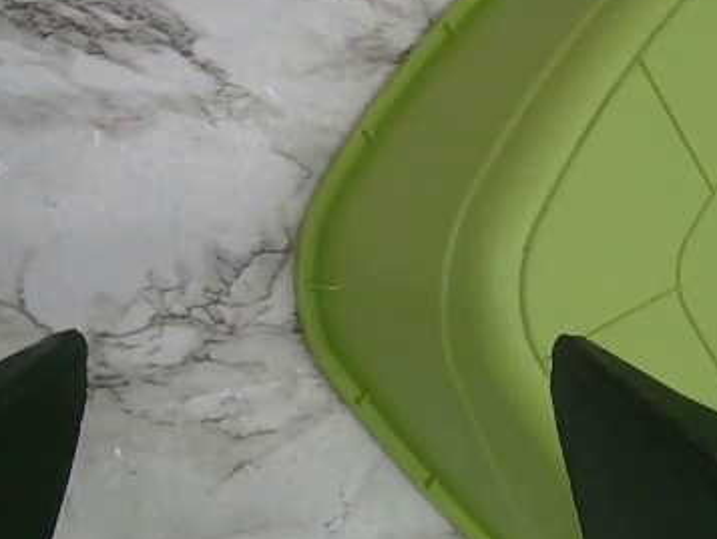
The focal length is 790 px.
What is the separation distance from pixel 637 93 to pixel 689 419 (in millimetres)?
195

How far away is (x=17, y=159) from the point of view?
0.239m

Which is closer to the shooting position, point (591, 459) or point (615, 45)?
point (591, 459)

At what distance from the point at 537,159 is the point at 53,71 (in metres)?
0.155

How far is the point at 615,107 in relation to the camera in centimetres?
26.4

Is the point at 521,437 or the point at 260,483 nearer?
the point at 521,437

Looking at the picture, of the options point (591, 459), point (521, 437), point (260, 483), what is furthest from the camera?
point (260, 483)

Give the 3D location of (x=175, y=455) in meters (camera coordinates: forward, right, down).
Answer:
(0.271, -0.063, 0.064)

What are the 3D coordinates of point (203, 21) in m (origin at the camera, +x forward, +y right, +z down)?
(0.268, -0.053, -0.085)

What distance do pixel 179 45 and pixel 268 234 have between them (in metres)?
0.072

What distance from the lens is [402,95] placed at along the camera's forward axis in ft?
0.996

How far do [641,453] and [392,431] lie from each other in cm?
21.3

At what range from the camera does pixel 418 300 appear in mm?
258

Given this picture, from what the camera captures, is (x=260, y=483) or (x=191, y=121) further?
(x=260, y=483)

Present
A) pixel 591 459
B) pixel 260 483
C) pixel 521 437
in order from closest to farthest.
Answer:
pixel 591 459, pixel 521 437, pixel 260 483

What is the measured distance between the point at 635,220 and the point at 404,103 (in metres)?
0.095

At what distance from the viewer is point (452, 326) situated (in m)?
0.251

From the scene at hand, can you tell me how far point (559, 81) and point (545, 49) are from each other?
0.019 meters

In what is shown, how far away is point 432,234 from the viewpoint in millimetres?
255

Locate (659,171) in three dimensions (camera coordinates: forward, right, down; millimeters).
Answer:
(278, 107, -35)

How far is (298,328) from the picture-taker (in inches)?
11.60

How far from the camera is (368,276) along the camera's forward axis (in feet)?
0.895

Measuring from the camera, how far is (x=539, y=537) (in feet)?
1.012
